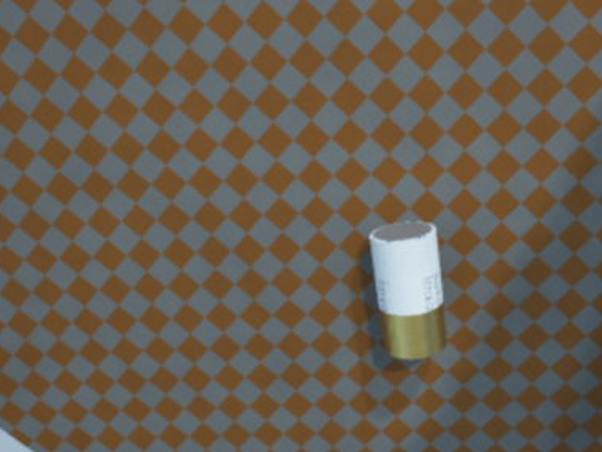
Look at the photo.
Depth to the battery at (x=410, y=290), please. [inches] Round it.
Answer:
10 inches.
Please determine whether the point at (x=387, y=64) is closer to the camera than the point at (x=179, y=373). Reply YES or NO.
Answer:
YES
How far is the point at (x=146, y=226) from where the picture was taken? [inches] Round it.
Answer:
It's roughly 12 inches from the lens.
What's the camera depth reading for the point at (x=128, y=280)? [inches] Round it.
Answer:
The depth is 12 inches.
In three-dimensional space, how far apart are the point at (x=146, y=226) and the battery at (x=410, y=290)? [inches] Round it.
Answer:
approx 4 inches
Depth reading at the point at (x=18, y=21)? [inches] Round it.
Answer:
Somewhere near 11 inches.
What's the range from the camera to the point at (x=266, y=373)? [inches] Round it.
Answer:
The camera is 12 inches from the point at (x=266, y=373).
